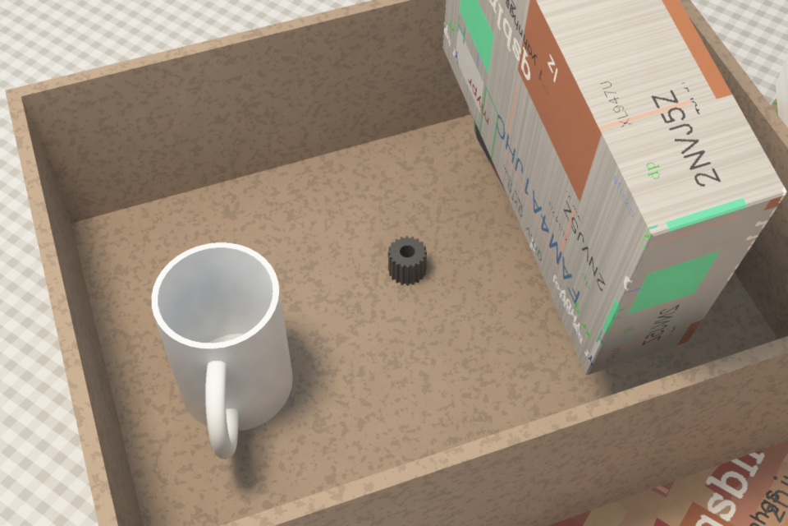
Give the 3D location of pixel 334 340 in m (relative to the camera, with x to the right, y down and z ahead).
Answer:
(-0.036, 0.047, 0.665)

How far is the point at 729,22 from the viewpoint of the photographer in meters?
0.829

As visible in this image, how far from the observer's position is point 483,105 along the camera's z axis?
1.996 feet

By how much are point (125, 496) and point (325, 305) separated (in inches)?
7.31

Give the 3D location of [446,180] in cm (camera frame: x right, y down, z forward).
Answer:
(3.5, -5.5, 73.7)

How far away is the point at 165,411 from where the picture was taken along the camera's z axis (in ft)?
2.091

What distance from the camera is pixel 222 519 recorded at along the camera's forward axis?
0.599m

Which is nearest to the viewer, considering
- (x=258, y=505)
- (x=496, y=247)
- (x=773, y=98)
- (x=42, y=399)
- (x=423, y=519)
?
(x=423, y=519)

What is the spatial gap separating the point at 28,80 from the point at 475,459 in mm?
479

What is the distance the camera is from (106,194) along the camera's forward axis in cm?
70.7

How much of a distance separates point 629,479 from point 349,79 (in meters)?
0.301

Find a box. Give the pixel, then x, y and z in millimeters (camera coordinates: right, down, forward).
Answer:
(615, 161), at (88, -40, 441)

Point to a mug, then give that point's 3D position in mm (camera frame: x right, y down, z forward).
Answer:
(220, 311), at (-101, 28, 641)

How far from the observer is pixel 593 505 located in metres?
0.599

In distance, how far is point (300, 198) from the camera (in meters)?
0.728

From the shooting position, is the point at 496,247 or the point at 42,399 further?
the point at 496,247

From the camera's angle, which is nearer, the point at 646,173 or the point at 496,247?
the point at 646,173

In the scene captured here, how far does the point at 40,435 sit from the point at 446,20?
13.07 inches

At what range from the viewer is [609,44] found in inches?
18.29
